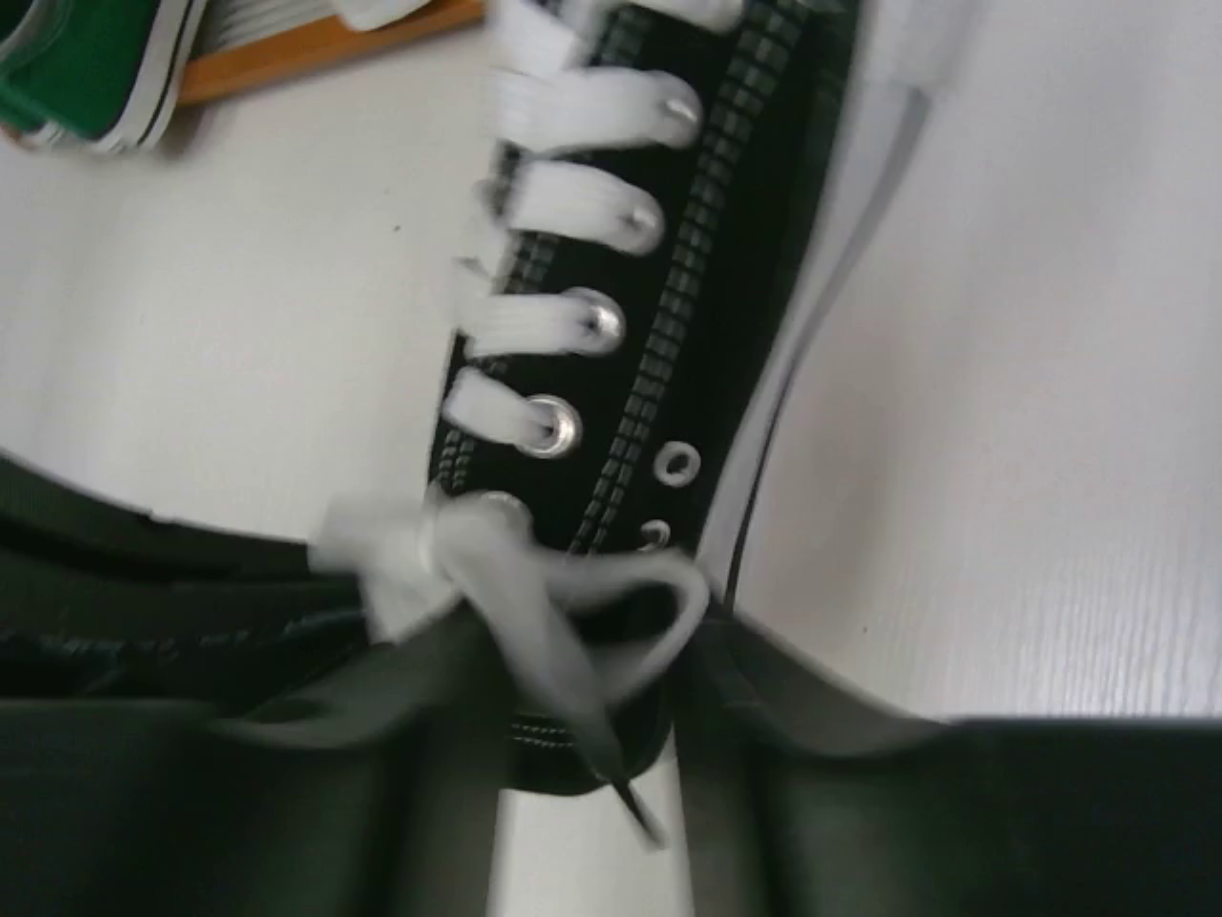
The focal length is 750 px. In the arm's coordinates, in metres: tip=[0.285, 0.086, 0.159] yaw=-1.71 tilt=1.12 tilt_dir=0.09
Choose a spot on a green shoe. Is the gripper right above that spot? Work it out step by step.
Green shoe: at (100, 75)
Going straight down, the gripper lands at: (758, 589)
Offset right in the picture ≈ -0.341 m
Offset up in the picture ≈ 0.279 m
Picture right, in the arm's axes = (cos(yaw), sin(yaw)) = (cos(-1.71), sin(-1.71)) = (-0.139, -0.990)
Picture up, in the arm's axes = (-sin(yaw), cos(yaw)) = (0.990, -0.139)
Move = offset right · picture right + offset up · picture up = -0.341 · (-0.139, -0.990) + 0.279 · (0.990, -0.139) = (0.324, 0.299) m
Target = tip + move = (0.285, 0.086) + (0.324, 0.299) = (0.609, 0.385) m
Distance to move = √(0.324² + 0.299²) = 0.441 m
Lined up (within 0.02 m)? 0.441 ≥ 0.02, so no
